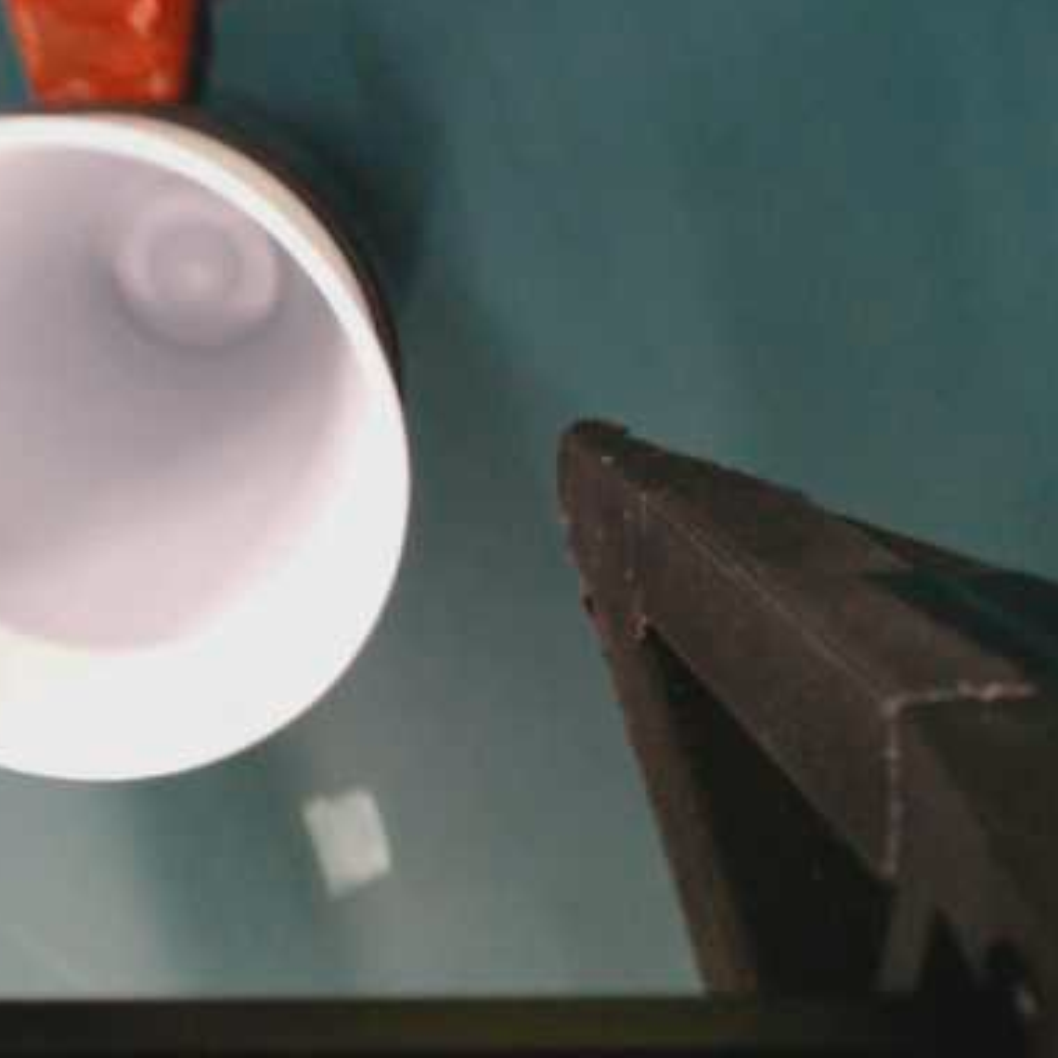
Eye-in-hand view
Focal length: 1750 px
Quick check: the small white scrap at pixel column 343, row 822 wider than 3cm?

No.

Please report the distance between the lens and the small white scrap at pixel column 343, row 822.

Approximately 30.8cm.

